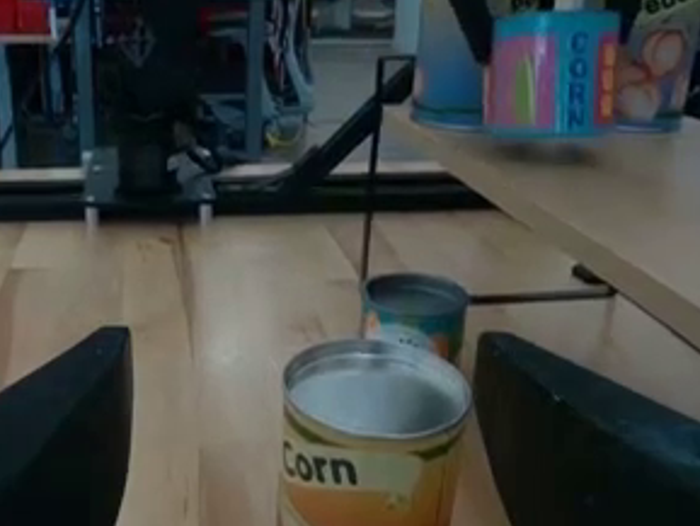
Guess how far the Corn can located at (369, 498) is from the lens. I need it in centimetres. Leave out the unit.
27
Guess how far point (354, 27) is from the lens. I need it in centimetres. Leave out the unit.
411
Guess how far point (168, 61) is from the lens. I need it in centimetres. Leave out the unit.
66
